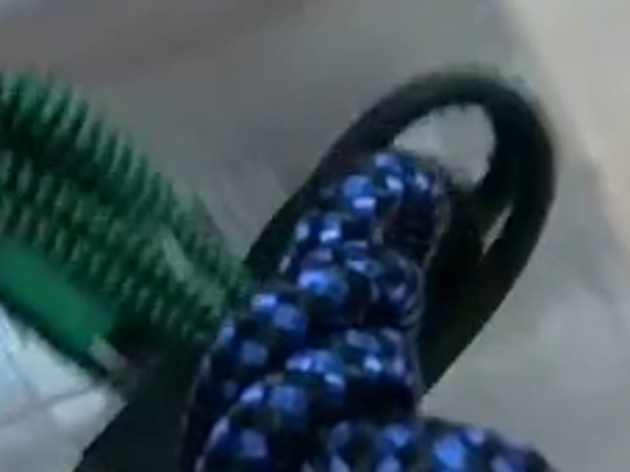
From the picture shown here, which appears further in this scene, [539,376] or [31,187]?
[539,376]

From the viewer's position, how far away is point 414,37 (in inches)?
6.17

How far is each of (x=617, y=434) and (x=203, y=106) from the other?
0.095m

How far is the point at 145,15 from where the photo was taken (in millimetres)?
151

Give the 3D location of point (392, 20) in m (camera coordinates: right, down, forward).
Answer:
(0.012, -0.036, 0.156)

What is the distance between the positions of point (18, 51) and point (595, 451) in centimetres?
12.5

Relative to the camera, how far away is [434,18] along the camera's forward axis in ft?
0.513

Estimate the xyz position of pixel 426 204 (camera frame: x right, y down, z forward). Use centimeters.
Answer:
(1.1, -0.3, 9.9)

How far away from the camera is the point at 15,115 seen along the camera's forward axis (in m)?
0.126

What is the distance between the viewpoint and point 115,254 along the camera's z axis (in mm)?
124

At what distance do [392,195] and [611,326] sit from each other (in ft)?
0.281

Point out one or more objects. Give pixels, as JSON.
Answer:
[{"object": "purple cable", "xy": [353, 381]}, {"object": "green cable", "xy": [65, 212]}]

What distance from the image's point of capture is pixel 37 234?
0.405 feet

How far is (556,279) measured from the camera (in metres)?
0.166

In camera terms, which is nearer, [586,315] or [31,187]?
[31,187]

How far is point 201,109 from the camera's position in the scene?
6.10 inches

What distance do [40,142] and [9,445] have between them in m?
0.066
